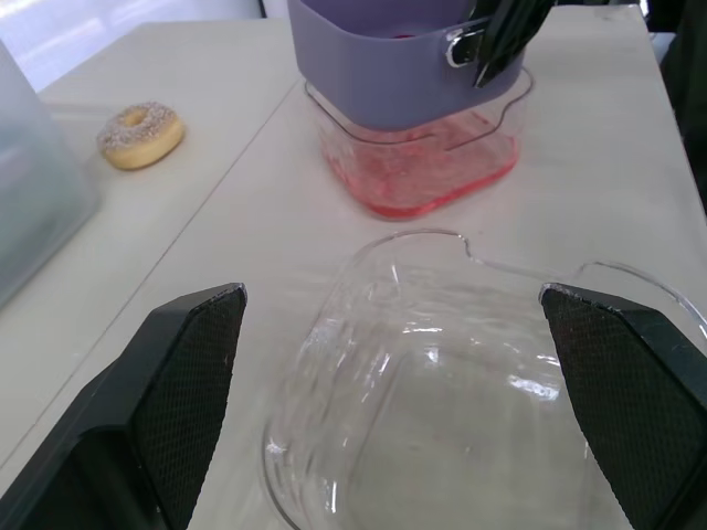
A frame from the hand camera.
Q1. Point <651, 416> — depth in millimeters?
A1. about 64mm

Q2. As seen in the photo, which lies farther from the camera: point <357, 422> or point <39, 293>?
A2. point <39, 293>

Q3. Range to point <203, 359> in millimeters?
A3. about 75mm

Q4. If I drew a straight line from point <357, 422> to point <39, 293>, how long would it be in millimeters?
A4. about 277mm

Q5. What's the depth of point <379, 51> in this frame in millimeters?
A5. about 236mm

